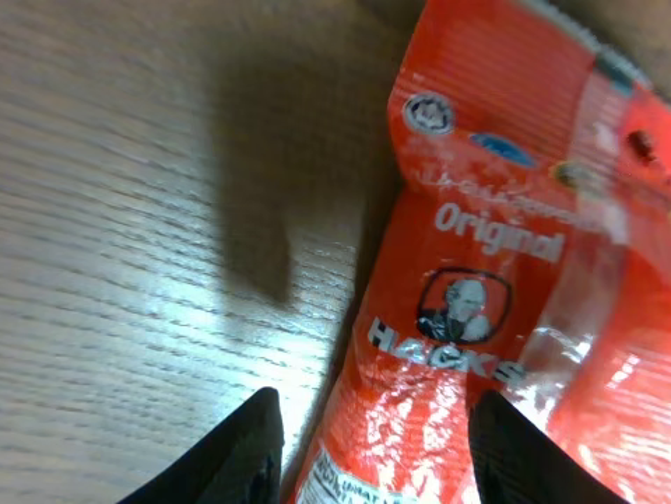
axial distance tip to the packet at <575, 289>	12 millimetres
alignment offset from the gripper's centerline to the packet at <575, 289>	44 millimetres right, 23 millimetres up
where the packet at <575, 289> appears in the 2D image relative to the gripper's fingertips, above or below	above
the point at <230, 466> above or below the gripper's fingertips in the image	below
